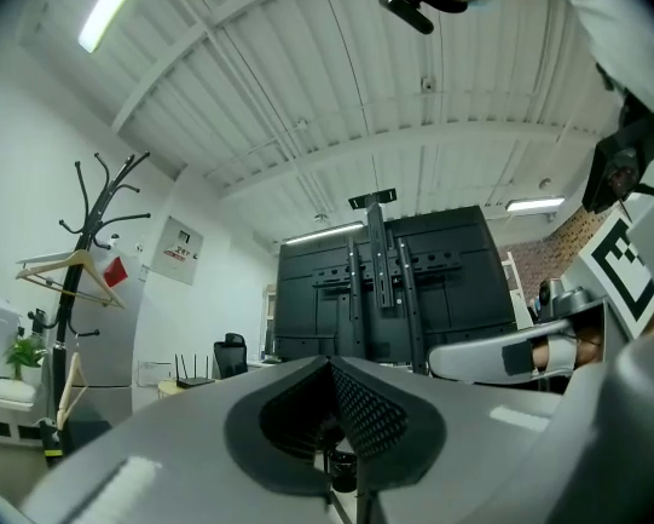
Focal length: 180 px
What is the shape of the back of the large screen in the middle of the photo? The back of the large screen is rectangular.
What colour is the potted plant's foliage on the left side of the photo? The foliage of the potted plant is green.
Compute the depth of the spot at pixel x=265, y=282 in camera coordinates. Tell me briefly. 3.02 m or so.
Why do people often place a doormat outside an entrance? A doormat allows people to wipe dirt and moisture from their shoes before they enter.
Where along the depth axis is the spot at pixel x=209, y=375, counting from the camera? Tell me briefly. About 1.55 m from the camera.
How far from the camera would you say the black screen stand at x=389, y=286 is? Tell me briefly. 0.71 m from the camera.
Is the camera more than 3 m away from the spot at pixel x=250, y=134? no
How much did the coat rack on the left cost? The photo cannot show its price.
